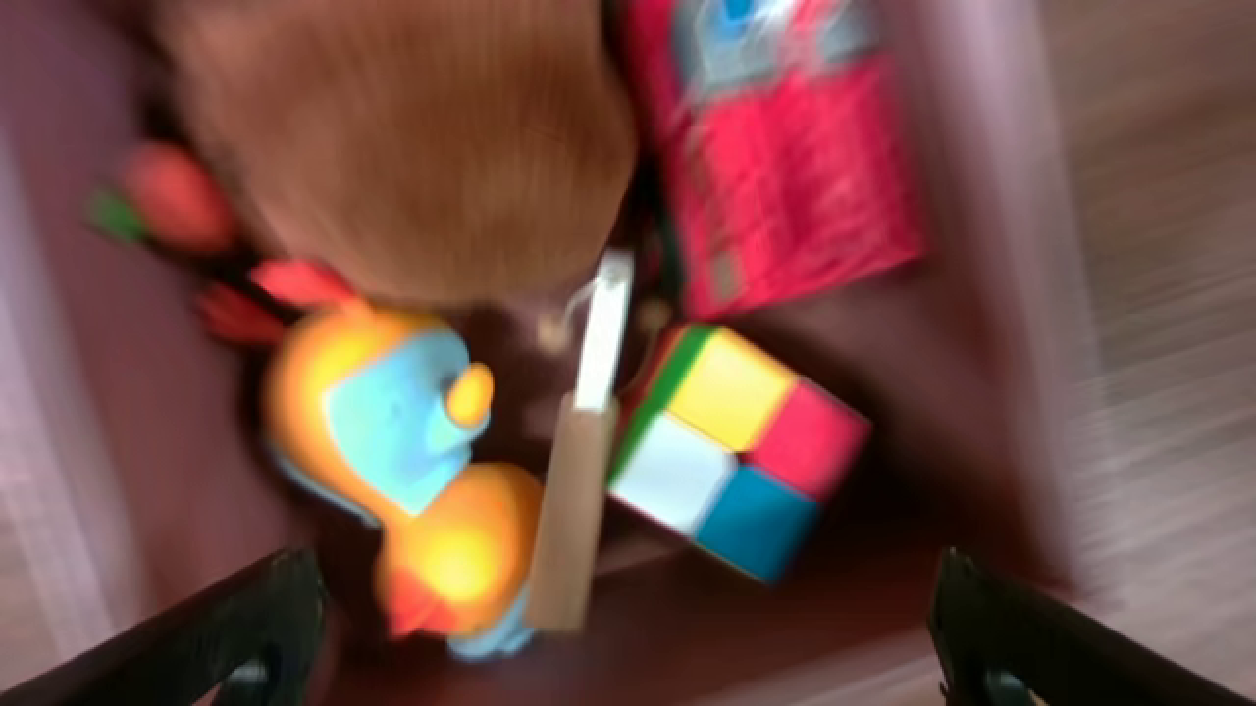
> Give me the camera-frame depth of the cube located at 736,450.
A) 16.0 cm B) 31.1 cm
A
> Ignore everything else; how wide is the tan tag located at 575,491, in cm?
1.4 cm
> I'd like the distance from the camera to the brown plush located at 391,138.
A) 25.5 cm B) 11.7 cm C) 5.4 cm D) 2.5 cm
B
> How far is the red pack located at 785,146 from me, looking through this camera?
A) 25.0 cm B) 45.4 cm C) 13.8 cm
C
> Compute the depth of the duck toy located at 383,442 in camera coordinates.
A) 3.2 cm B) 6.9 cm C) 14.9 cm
C
